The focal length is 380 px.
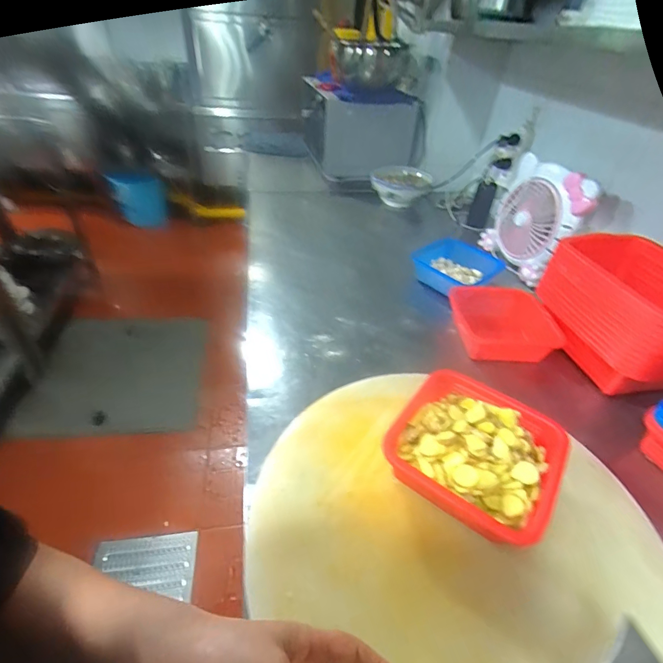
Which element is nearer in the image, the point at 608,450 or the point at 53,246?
the point at 608,450

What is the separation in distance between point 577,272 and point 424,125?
1.00 m

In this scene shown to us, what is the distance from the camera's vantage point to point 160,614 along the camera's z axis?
25.4 cm

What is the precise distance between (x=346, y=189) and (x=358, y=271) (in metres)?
0.58

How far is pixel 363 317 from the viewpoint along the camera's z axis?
82.2 centimetres

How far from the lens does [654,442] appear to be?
21.93 inches

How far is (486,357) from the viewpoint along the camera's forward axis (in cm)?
71.7

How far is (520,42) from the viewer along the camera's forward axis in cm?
119.0

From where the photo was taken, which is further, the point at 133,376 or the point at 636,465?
the point at 133,376

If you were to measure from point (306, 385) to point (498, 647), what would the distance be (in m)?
0.42

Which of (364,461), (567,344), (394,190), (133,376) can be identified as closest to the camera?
(364,461)

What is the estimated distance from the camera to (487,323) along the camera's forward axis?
0.78 meters

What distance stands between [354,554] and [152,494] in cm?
119.8

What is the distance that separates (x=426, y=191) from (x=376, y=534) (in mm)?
1154

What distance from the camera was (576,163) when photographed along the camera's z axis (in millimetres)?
1083

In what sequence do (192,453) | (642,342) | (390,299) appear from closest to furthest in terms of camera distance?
(642,342) < (390,299) < (192,453)

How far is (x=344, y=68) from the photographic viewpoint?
4.648ft

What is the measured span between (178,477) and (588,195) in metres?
1.50

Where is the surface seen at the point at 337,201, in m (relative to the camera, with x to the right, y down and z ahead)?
(0.023, -0.490, 1.421)

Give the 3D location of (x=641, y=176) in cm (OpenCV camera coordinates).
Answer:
(86.2, -43.2, 105.1)

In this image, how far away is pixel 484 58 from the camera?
3.961ft

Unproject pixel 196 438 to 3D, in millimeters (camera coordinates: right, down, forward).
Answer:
(-559, 440, 1563)

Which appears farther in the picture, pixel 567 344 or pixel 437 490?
pixel 567 344
